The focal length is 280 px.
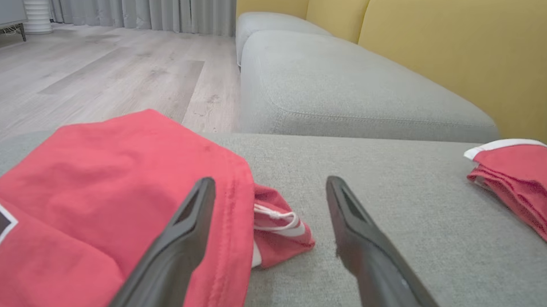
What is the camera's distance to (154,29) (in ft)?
10.41

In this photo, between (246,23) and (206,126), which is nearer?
(206,126)

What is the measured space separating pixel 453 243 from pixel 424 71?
94.1 cm

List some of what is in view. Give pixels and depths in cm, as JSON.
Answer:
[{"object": "yellow backrest", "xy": [504, 47], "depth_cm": 70.4}]

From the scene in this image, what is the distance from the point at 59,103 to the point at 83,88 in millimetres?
207

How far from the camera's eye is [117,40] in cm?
248.0

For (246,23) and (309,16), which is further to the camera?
(309,16)

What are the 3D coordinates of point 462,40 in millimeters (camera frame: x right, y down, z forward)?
(562, -337, 835)

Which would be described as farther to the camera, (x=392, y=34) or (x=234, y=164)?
(x=392, y=34)

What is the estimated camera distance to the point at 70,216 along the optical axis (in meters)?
0.15

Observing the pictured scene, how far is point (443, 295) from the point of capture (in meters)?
0.17

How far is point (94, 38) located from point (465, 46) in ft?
9.13

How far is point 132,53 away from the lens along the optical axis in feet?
7.05

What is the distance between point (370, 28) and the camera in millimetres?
1397

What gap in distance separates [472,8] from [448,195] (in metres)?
0.83

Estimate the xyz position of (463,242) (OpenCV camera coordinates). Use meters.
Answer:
(0.142, 0.067, 0.205)

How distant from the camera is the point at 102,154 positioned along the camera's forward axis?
0.18 m

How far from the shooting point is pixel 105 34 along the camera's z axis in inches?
105.49
